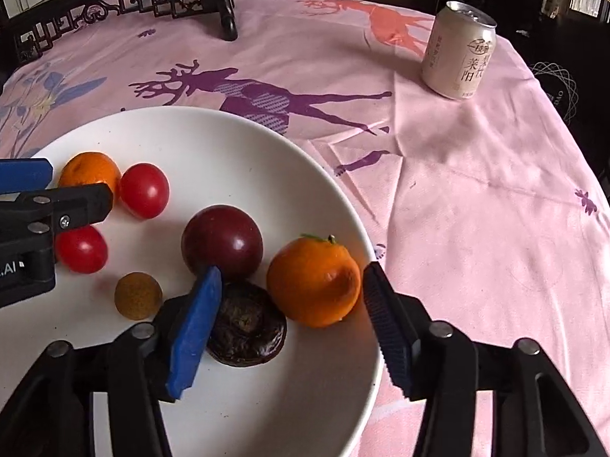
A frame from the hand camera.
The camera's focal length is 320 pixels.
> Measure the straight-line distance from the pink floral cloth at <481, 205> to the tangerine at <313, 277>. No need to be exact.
about 6 inches
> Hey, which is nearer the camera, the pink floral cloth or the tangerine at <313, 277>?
the tangerine
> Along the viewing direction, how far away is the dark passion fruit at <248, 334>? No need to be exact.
about 5 inches
